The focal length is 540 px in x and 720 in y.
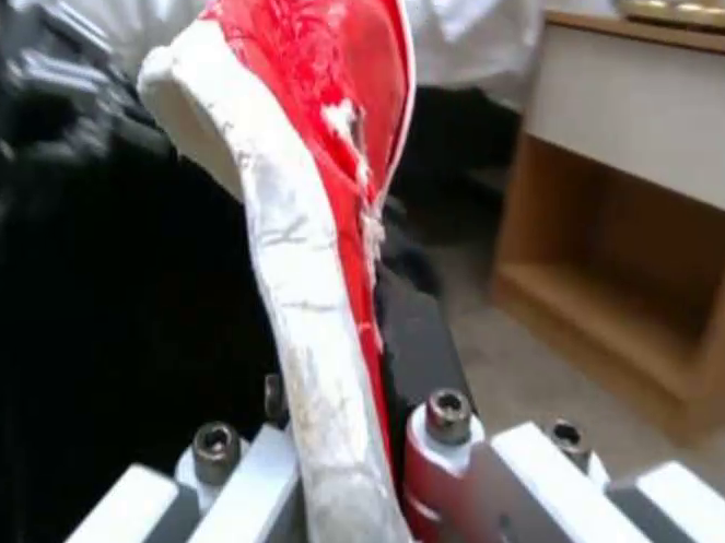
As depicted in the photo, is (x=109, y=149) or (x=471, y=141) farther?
(x=471, y=141)

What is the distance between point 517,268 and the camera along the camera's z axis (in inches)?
45.63

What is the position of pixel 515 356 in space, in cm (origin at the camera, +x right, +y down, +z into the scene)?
(27.7, 11.8, 101.5)

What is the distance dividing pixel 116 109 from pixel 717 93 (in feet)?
2.610

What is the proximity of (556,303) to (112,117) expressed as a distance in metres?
0.916

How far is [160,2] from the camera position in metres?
0.628

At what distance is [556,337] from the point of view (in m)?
1.048

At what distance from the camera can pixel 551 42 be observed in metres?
0.970

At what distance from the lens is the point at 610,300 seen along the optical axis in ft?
3.549

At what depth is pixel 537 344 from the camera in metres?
1.061

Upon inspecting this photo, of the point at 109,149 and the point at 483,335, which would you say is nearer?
the point at 109,149

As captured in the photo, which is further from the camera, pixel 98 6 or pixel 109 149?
pixel 98 6

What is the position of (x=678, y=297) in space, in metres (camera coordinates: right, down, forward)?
(0.626, 0.040, 1.139)

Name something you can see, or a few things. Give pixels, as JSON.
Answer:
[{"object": "wrapper", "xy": [314, 161]}]

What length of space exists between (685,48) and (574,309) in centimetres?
37.5

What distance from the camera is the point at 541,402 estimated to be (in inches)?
36.09

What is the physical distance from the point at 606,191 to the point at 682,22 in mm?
453

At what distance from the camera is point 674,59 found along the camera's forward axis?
81.8 centimetres
